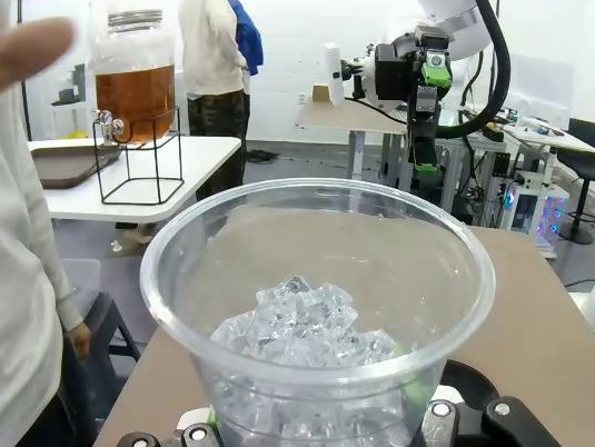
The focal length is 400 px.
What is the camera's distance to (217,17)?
5.956 ft

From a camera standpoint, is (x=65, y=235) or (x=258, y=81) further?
(x=258, y=81)

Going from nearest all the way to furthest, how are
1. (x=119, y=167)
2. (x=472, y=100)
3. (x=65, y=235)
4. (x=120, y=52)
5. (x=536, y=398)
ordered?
(x=536, y=398), (x=120, y=52), (x=119, y=167), (x=65, y=235), (x=472, y=100)

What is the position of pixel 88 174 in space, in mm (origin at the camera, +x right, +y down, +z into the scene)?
(-520, -130, 905)

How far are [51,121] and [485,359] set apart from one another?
14.779 ft

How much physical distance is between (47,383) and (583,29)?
5.143m

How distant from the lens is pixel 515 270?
60.6 cm

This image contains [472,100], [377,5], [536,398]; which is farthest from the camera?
[377,5]

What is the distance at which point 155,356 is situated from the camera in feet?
1.353

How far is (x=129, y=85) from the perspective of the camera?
65.6 centimetres

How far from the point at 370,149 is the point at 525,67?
2.168 meters

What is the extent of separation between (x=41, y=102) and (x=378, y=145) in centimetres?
366.8

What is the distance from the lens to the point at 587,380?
0.377 meters

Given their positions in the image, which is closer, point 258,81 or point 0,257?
point 0,257

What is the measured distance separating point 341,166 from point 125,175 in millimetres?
3228

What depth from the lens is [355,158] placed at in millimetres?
2456

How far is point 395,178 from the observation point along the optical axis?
2.773m

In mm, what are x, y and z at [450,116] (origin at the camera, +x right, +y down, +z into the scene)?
(881, -637, 2165)

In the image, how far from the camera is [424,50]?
34.5 centimetres

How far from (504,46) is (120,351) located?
1628 millimetres

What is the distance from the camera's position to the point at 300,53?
12.577ft

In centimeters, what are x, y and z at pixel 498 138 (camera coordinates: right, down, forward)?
(118.0, -52.3, 214.0)

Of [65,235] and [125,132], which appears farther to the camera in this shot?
[65,235]
